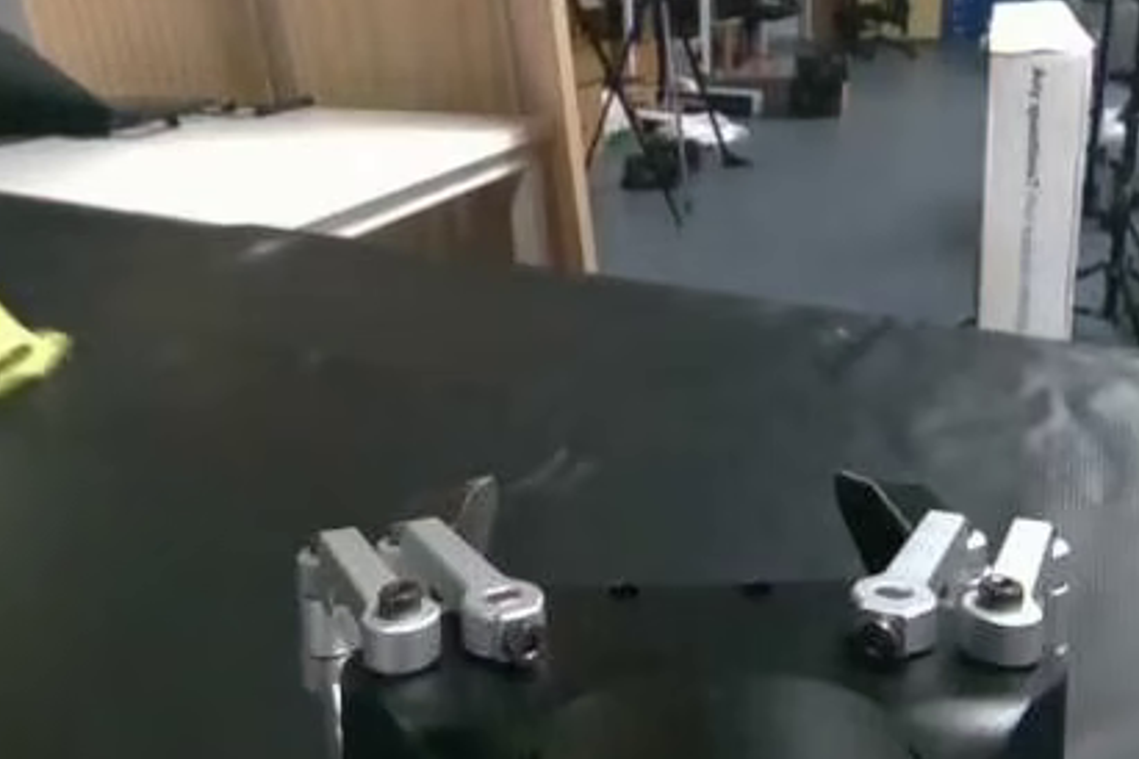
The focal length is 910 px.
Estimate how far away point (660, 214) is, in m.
3.64
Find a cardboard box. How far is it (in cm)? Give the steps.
Position in the image: (1043, 48)
Opposite edges: (984, 166), (1080, 171)
Apparent span = sqrt((1080 - 984)^2 + (171 - 166)^2) = 96 px
Actual span ≈ 11.2 cm
Depth = focal length * actual span / apparent span = 910 * 11.2 / 96 = 106.2 cm
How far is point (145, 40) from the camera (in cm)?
210.7
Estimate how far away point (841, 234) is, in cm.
327.1
